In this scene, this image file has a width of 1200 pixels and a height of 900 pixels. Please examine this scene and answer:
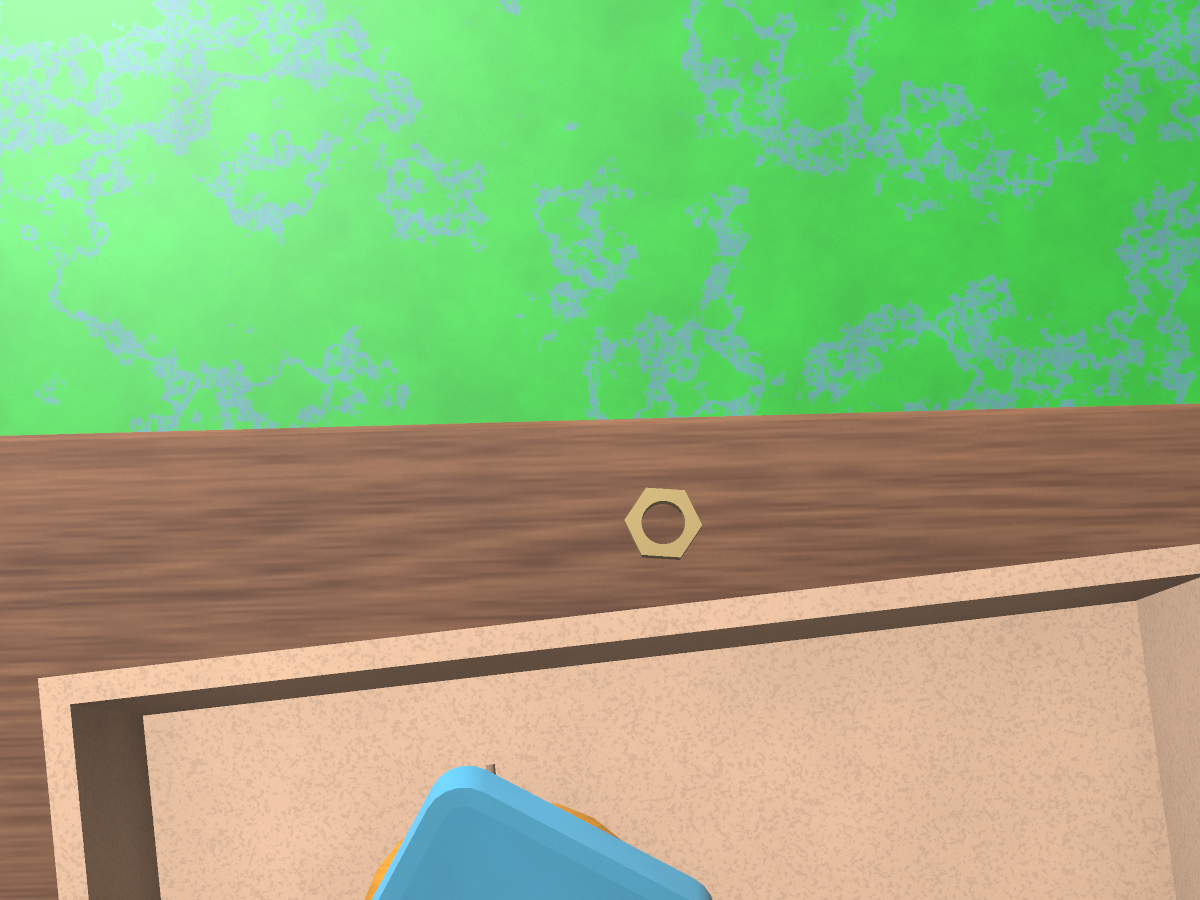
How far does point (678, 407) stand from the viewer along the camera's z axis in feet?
5.211

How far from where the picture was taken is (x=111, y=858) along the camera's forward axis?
2.599ft

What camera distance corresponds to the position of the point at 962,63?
160.7cm

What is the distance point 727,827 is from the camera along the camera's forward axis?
2.851 ft

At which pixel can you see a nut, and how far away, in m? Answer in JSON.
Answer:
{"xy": [670, 499], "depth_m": 0.872}

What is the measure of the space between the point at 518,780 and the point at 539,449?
0.312 feet

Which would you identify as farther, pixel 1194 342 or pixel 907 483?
pixel 1194 342

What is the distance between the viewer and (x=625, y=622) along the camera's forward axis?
2.489ft

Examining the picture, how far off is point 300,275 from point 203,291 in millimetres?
51

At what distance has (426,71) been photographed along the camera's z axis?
1.609 metres

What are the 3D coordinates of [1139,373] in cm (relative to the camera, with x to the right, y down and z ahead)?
(28.0, -4.0, 158.9)

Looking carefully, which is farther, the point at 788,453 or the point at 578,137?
the point at 578,137

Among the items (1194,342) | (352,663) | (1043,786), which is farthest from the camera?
(1194,342)

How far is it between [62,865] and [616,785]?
0.592ft

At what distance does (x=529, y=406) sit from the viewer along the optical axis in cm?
158.9

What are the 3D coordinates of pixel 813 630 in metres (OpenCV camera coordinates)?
(0.058, 0.049, 0.826)

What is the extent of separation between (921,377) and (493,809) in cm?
86.7

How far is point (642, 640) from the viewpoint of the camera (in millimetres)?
771
